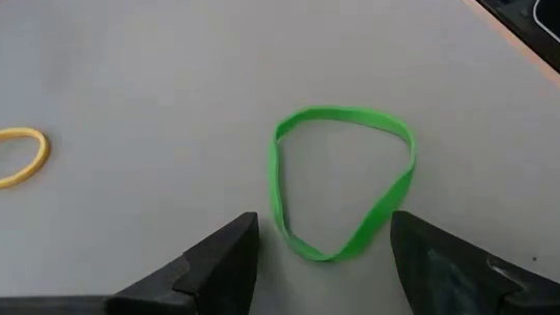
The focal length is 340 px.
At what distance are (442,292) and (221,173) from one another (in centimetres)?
8.2

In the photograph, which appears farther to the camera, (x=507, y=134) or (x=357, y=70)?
(x=357, y=70)

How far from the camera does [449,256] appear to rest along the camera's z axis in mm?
71

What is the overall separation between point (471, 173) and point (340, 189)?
4.8 cm

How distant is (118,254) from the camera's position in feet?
0.365

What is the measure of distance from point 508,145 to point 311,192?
78 millimetres

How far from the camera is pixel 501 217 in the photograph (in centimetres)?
10.9

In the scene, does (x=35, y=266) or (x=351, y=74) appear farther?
(x=351, y=74)

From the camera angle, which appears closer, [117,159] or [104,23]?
[117,159]

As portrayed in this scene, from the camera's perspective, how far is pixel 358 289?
100mm

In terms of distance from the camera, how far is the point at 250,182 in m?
0.123

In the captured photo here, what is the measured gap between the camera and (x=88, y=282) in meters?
0.107

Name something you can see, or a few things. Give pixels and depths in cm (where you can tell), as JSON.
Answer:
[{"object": "green rubber band", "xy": [341, 181]}, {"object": "worktop", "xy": [166, 75], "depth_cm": 15.4}]

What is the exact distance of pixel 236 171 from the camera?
125mm

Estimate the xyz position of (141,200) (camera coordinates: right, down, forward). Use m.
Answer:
(-0.049, 0.016, 0.121)

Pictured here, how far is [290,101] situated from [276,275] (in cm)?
7.1

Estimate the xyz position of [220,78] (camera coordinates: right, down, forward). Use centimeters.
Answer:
(-2.6, -3.5, 15.1)

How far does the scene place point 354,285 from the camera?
0.101 m
